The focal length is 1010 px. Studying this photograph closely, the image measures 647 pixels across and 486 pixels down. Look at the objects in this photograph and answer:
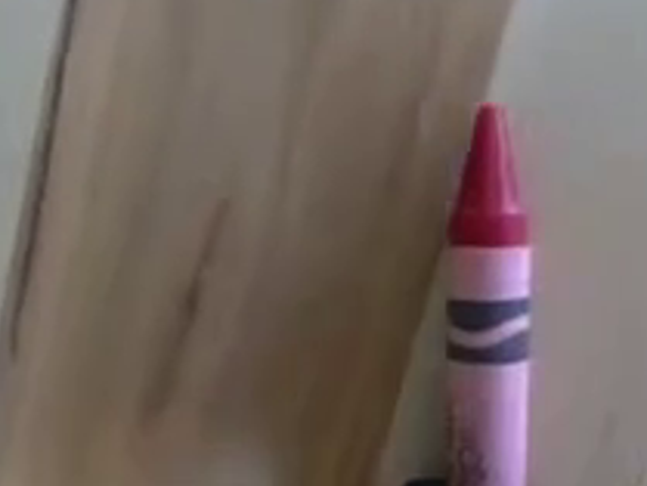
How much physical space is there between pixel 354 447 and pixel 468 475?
0.013 m

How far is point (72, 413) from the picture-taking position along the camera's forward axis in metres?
0.110

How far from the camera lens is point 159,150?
106 millimetres

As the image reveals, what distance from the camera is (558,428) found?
0.343 feet

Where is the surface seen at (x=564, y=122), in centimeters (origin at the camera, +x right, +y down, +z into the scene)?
(2.5, -1.2, 10.2)

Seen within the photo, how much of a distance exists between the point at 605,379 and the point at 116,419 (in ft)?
0.173

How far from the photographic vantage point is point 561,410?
10.4 cm

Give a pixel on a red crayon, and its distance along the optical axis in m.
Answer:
(481,332), 0.098 m

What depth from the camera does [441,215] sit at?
104 mm

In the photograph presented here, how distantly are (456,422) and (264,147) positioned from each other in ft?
0.112

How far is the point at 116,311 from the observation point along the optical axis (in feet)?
0.355

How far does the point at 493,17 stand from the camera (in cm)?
10.2

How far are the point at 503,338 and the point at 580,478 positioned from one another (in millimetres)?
20

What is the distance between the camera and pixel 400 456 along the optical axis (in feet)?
0.349

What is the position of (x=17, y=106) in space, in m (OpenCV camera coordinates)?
(-0.031, -0.013, 0.107)
